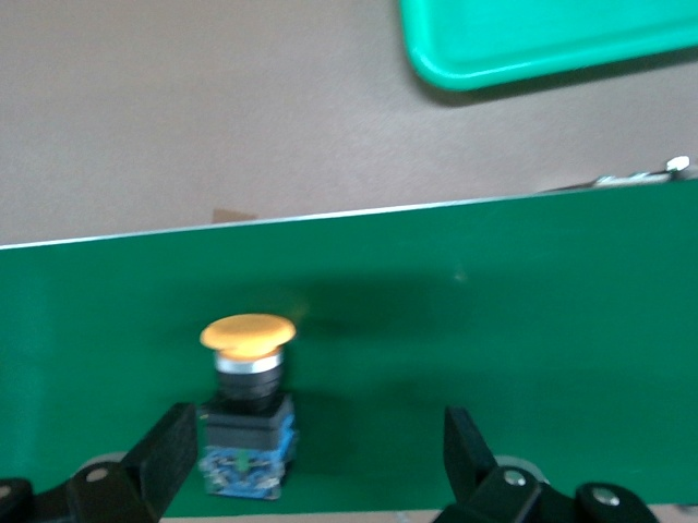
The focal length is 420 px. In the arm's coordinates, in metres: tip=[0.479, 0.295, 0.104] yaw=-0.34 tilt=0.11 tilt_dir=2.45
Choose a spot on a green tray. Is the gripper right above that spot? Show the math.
Green tray: at (466, 44)
Spot straight below the gripper: (336, 382)
Gap right in the picture ≈ 0.070 m
Gap up in the picture ≈ 0.181 m
Picture right, in the arm's axes = (cos(yaw), sin(yaw)) = (cos(-0.34), sin(-0.34)) = (0.943, -0.333)
Picture up, in the arm's axes = (-sin(yaw), cos(yaw)) = (0.333, 0.943)
Move = gap right × picture right + gap up × picture up = 0.070 × (0.943, -0.333) + 0.181 × (0.333, 0.943) = (0.126, 0.147) m
New position = tip + move = (0.479, 0.295) + (0.126, 0.147) = (0.605, 0.442) m
Distance to move = √(0.126² + 0.147²) = 0.194 m
Lined up (within 0.02 m)? 0.194 ≥ 0.02, so no
